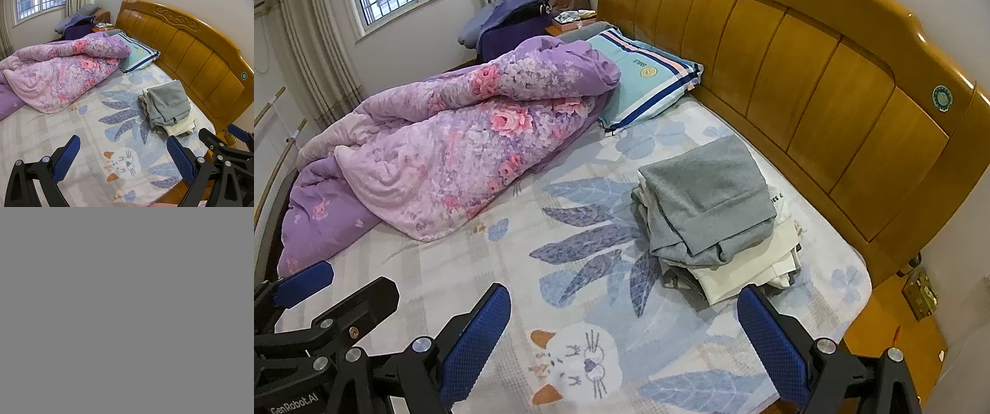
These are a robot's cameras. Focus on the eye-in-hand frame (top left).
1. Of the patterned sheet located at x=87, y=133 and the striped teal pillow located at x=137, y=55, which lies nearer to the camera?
the patterned sheet
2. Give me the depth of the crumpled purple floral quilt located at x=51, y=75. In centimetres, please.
60.1 cm
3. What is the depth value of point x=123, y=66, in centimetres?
89.0 cm
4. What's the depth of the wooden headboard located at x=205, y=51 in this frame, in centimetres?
59.7 cm
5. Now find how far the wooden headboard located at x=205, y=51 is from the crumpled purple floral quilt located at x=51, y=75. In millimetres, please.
1087 mm
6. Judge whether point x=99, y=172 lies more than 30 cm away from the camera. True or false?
true
